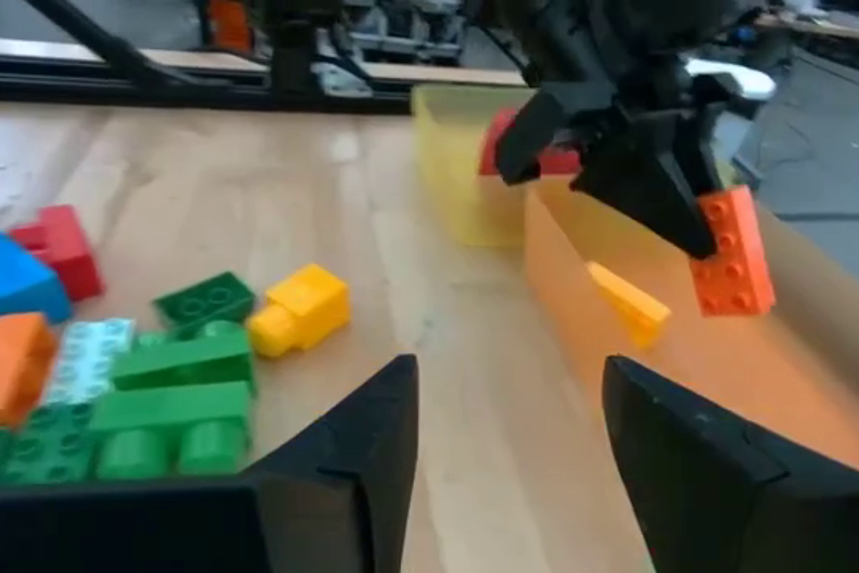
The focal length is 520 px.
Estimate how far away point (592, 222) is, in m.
0.41
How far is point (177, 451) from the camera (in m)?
0.23
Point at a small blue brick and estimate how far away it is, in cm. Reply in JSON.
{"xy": [7, 285], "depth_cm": 27.3}
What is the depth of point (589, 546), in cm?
24.3
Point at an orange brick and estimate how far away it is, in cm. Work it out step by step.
Location: (735, 288)
Endpoints: (712, 195), (740, 314)
Span in pixels = sqrt((740 - 712)^2 + (314 - 195)^2) = 122 px
Physical span: about 6.5 cm
Distance from the camera = focal length * physical span / span in pixels = 520 * 6.5 / 122 = 27.7 cm
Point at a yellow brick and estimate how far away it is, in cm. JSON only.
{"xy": [643, 311], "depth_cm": 33.4}
